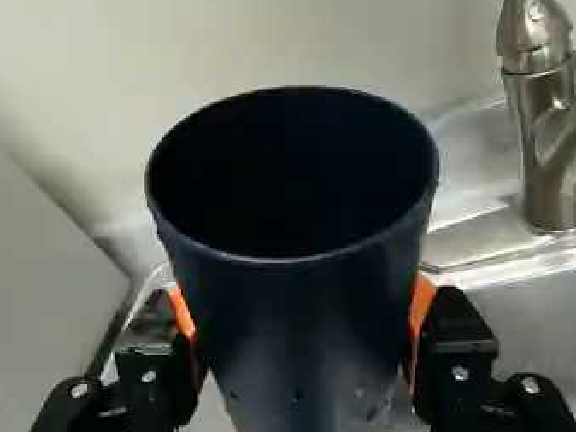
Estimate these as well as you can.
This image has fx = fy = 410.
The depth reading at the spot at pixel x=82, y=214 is 54.0 cm.
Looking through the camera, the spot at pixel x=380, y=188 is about 12.0 cm away.
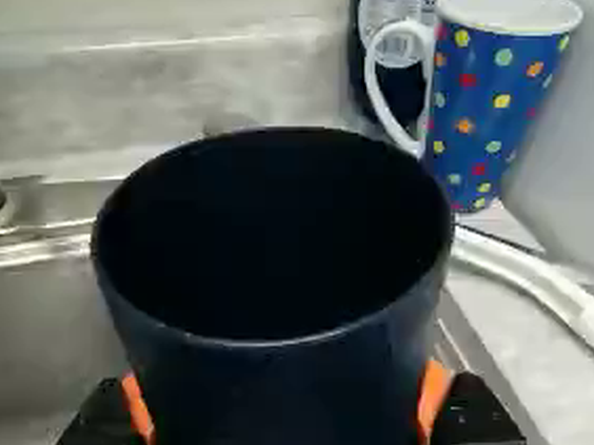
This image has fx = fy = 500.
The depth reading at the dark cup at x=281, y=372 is 7.6 cm.
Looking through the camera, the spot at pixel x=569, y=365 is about 29.1 cm away.
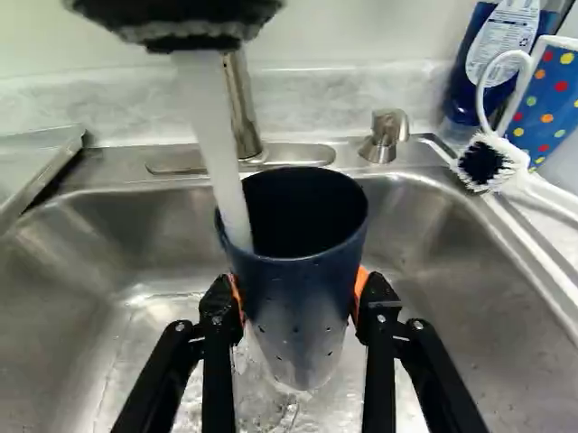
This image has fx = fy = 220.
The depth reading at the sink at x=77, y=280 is 29.3 cm.
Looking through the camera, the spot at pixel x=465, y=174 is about 25.9 cm away.
